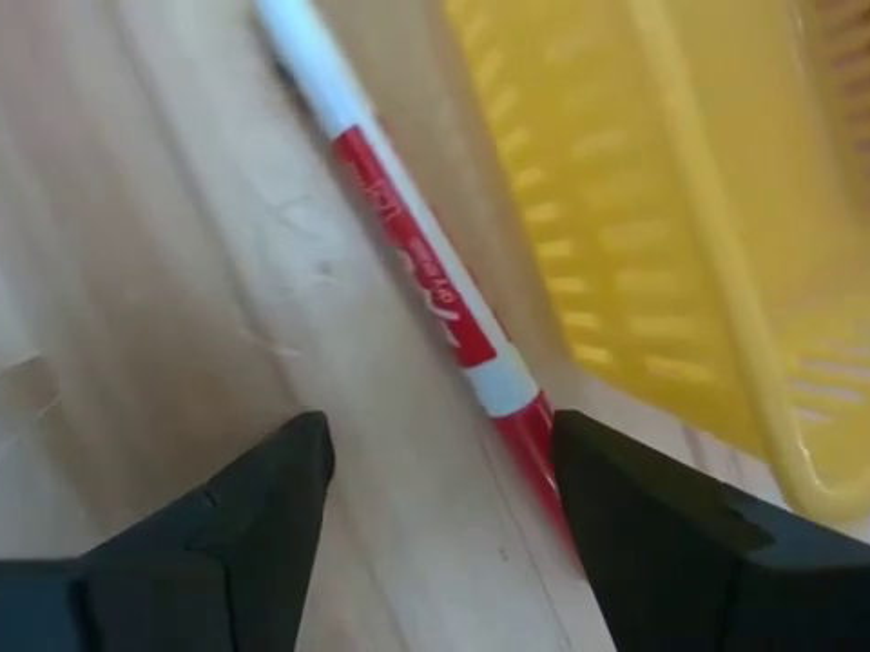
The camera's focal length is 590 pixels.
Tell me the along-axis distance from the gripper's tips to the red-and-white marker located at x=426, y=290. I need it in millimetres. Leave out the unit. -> 7
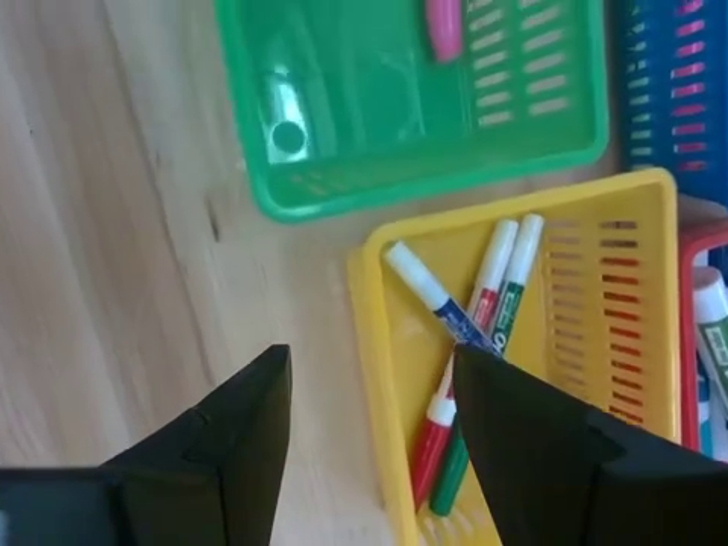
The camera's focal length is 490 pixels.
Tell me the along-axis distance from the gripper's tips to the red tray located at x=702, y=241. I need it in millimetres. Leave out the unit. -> 70
